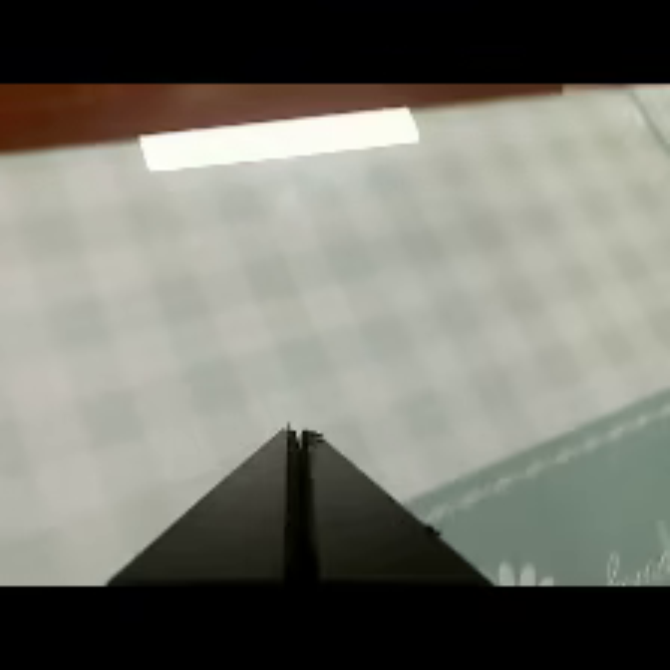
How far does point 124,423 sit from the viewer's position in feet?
1.561

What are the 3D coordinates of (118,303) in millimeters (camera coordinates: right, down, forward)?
(-134, -30, 497)

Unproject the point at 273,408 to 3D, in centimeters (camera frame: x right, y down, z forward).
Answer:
(-2.7, 4.4, 51.3)

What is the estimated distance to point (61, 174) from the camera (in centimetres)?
51.0

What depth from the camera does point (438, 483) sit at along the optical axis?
1.772ft

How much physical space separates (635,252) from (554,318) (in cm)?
13.1

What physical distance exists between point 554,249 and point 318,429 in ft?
0.954

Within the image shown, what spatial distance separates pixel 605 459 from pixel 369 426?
0.213m

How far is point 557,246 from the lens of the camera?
2.137 feet

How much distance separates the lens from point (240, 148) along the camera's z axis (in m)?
0.569

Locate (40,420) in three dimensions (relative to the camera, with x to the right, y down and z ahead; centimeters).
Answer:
(-17.4, 4.7, 45.9)

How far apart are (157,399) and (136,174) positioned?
170 millimetres

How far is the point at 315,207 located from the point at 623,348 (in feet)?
0.995

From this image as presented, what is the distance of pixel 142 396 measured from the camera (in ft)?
1.593

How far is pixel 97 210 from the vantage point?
512mm

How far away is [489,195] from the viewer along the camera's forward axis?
0.642 metres

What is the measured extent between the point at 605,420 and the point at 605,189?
23.5 centimetres

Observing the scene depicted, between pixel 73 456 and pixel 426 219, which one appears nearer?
pixel 73 456

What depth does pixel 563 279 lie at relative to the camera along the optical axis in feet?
2.102

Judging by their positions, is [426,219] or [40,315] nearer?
[40,315]
